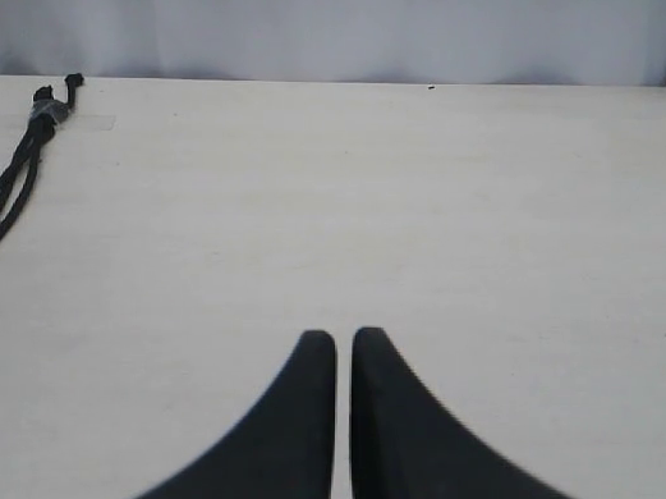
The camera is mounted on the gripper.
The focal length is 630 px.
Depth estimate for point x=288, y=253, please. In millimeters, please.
447mm

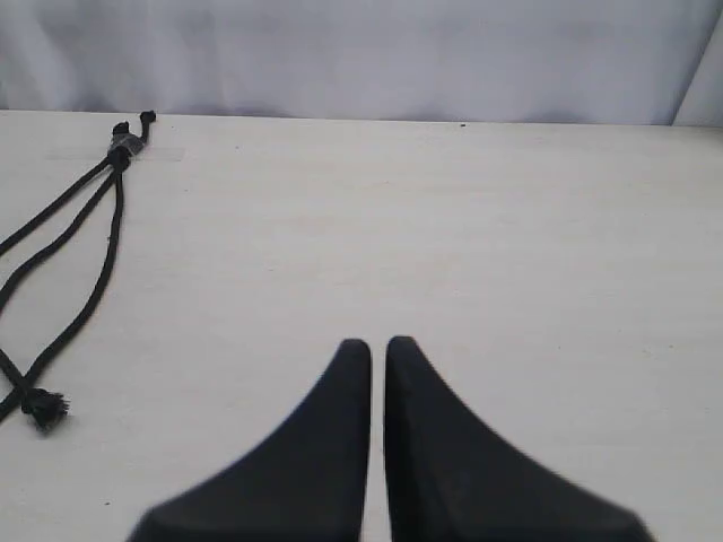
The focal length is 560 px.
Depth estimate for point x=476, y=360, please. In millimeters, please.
372mm

